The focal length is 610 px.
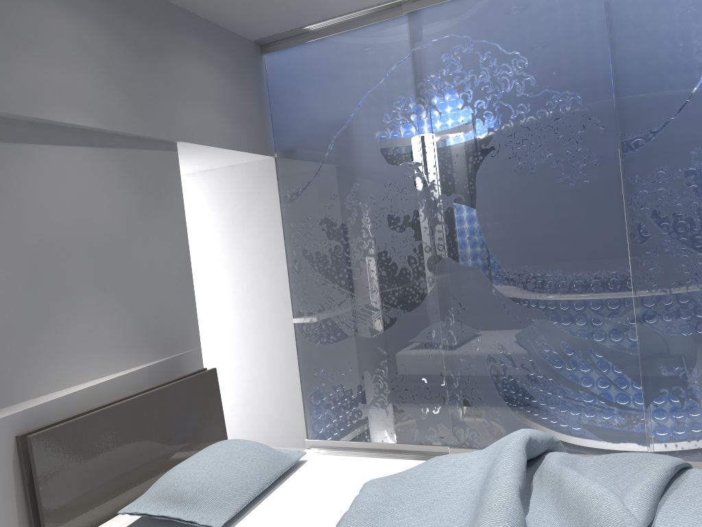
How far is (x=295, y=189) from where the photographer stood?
403 cm

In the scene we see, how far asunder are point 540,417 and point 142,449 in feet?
7.01

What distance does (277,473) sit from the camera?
8.06 ft

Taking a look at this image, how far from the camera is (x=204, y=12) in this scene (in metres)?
3.44

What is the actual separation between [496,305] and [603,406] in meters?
0.78

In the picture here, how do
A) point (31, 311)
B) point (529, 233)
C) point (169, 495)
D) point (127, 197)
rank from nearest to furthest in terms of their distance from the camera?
1. point (169, 495)
2. point (31, 311)
3. point (127, 197)
4. point (529, 233)

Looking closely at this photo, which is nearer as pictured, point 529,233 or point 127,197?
point 127,197

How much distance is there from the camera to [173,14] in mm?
3256

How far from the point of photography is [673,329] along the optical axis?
3088 mm

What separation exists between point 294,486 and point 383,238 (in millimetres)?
1760

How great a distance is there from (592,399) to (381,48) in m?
2.37

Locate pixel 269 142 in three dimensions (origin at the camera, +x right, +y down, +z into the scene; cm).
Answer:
(-54, -81, 406)

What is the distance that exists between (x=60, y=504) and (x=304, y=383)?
2.07 metres

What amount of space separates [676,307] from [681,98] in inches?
40.8

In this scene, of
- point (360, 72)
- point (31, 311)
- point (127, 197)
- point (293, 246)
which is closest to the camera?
point (31, 311)

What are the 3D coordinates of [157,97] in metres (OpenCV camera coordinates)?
(-0.98, -0.84, 3.09)

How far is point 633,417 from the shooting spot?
3222 mm

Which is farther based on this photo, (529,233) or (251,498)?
(529,233)

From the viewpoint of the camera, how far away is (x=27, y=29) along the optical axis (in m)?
2.42

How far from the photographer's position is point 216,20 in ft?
11.7

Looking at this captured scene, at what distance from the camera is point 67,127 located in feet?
8.60

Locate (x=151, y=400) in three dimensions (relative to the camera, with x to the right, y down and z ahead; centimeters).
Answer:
(-86, 59, 263)

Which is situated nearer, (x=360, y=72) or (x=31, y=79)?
(x=31, y=79)
